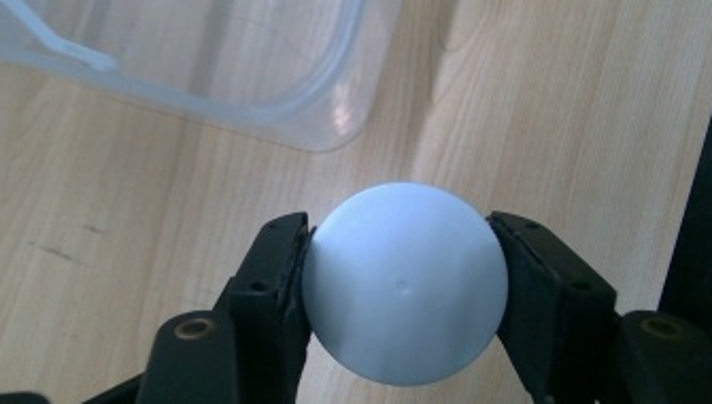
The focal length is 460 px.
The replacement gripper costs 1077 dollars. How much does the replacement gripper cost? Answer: The replacement gripper costs 1077 dollars.
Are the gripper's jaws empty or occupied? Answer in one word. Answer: Occupied
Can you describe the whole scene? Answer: A black two-fingered gripper holds a round, pale bluish-white object above a light wood-grain surface. Part of a clear plastic container is visible at the top left, and there is a dark area along the right edge.
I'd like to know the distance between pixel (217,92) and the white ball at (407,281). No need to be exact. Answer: 21cm.
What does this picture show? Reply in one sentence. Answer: It shows a black gripper grasping a round, whitish object over a light wooden surface, near a clear plastic container.
